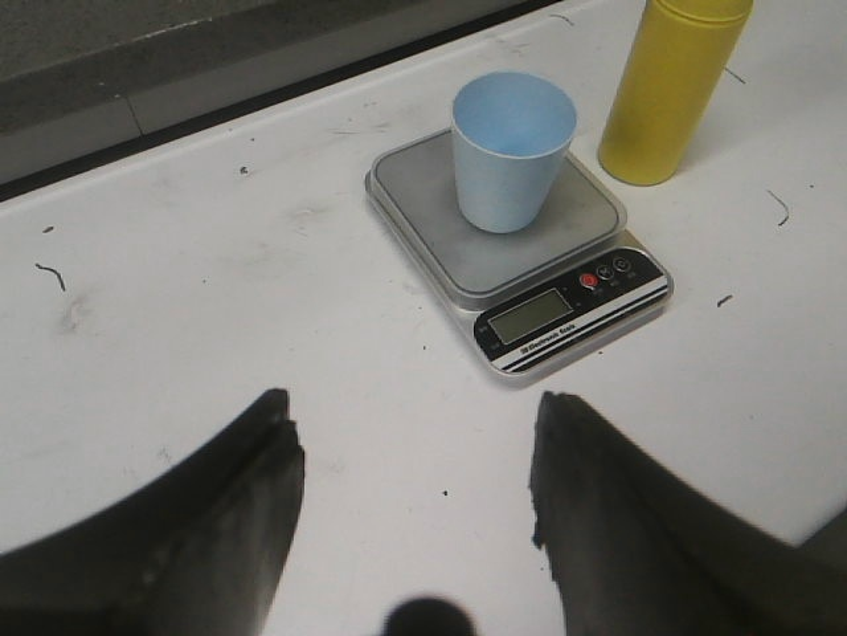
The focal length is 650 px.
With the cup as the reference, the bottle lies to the right in the picture.
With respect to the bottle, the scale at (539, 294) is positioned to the left in the frame.
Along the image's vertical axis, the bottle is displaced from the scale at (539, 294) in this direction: up.
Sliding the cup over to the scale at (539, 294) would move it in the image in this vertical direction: down.
